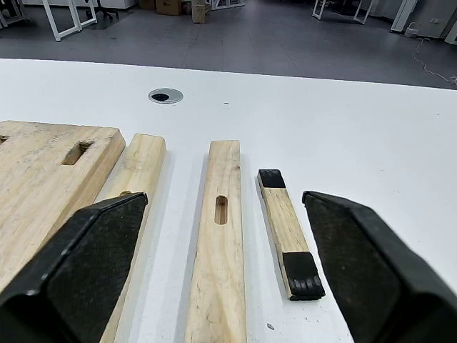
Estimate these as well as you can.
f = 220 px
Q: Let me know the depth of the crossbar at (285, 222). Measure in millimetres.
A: 196 millimetres
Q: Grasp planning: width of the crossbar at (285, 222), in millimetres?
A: 29 millimetres
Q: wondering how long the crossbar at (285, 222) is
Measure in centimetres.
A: 13.4 centimetres
